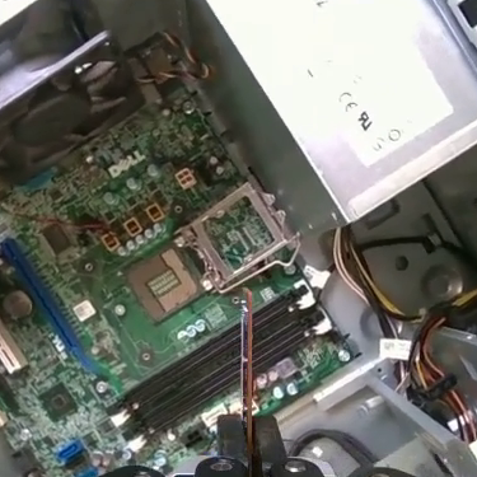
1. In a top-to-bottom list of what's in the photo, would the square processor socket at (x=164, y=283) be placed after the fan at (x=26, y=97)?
yes
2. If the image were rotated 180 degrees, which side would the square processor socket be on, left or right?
right
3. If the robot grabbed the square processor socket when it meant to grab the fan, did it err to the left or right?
right
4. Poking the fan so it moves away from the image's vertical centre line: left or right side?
right
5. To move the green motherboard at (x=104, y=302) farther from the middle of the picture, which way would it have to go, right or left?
left
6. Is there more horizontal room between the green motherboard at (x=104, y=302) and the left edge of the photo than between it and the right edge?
no
